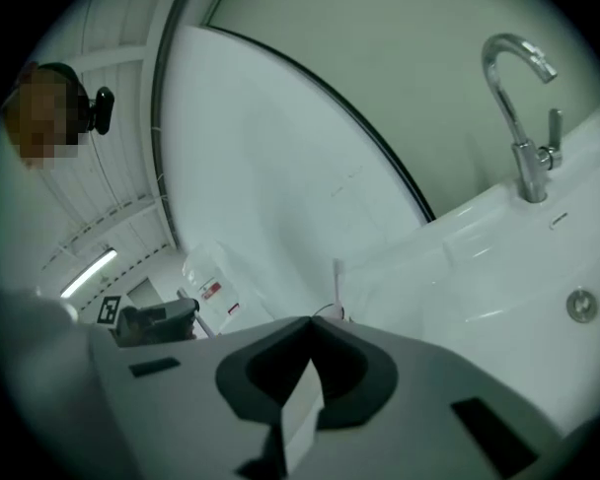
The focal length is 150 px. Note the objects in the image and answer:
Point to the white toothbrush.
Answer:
[337,280]

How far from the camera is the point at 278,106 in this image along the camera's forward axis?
13.29 inches

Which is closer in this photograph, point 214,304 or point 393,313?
point 393,313

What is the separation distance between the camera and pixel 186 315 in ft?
0.670

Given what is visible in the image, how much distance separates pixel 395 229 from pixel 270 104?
19.29 inches

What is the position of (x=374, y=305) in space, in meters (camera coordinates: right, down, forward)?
(0.156, 0.138, 0.278)

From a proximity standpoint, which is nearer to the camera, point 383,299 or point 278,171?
point 383,299

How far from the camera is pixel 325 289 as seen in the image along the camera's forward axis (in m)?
0.607

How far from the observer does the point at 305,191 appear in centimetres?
43.3

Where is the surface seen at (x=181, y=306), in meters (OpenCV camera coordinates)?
(-0.203, 0.111, 0.206)

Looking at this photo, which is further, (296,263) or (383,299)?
(296,263)

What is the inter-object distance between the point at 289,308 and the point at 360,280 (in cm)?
68.1

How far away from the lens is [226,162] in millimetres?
586

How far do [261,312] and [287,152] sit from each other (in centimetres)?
129.4

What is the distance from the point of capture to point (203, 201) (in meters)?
0.936

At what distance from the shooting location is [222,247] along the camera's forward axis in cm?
111.4

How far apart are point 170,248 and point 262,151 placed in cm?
388.0

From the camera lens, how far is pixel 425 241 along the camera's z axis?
0.268 meters
